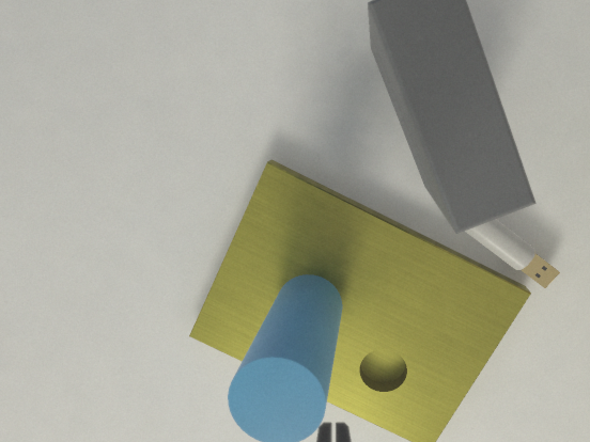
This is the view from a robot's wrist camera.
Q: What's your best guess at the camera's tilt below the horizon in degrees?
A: Approximately 75 deg.
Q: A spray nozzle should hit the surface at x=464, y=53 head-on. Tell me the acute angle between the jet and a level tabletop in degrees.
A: Approximately 90 deg.
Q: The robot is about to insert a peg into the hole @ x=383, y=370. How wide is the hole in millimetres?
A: Approximately 19 mm.
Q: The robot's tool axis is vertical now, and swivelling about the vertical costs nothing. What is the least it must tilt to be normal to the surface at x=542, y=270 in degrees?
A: Approximately 0 deg.
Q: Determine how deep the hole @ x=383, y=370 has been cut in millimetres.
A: Approximately 7 mm.
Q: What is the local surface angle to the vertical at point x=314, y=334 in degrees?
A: Approximately 0 deg.
